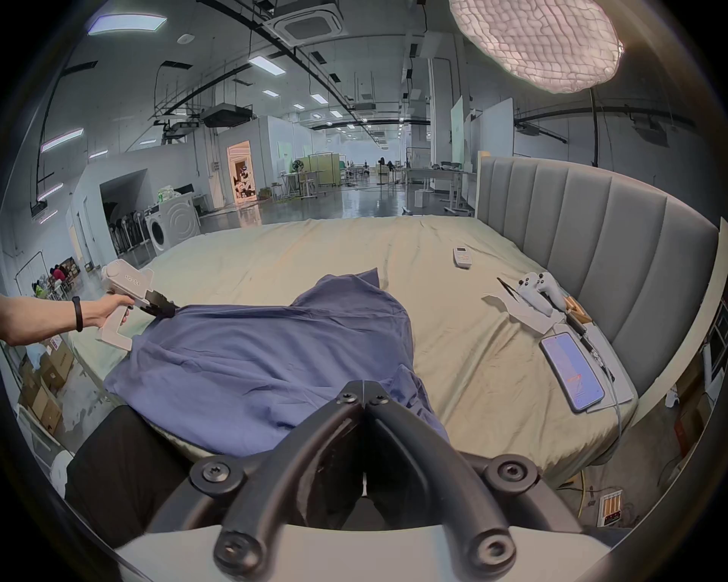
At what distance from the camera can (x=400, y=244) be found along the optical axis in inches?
29.04

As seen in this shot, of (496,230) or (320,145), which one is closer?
(496,230)

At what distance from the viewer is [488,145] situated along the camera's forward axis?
237.4 centimetres

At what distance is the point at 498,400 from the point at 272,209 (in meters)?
5.52

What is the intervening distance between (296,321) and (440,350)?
0.832 feet

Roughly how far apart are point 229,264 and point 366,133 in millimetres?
7580

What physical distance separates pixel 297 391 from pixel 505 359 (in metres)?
0.32

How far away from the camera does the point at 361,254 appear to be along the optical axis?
2.218ft

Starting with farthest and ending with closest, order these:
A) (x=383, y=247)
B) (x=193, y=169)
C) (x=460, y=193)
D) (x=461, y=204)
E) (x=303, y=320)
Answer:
(x=193, y=169) > (x=461, y=204) > (x=460, y=193) > (x=383, y=247) > (x=303, y=320)

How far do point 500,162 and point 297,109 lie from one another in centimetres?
829.5

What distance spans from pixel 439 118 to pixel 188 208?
19.910 feet

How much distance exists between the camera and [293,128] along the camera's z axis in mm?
6117

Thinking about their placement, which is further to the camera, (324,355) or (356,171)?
(356,171)

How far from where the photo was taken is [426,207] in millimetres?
3725

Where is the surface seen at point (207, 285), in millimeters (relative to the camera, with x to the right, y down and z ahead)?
(-494, -19, 561)

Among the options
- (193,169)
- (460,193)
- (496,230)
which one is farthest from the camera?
(193,169)

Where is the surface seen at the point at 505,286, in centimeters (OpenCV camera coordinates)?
(36.3, -1.2, 47.9)

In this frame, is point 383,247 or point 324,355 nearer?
point 324,355

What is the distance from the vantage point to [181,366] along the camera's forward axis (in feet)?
0.82

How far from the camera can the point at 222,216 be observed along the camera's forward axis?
4974 mm

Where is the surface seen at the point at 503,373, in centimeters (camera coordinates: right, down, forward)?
(21.8, 13.0, 27.7)

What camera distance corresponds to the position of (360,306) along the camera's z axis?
39.7 cm

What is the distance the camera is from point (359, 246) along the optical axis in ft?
2.42
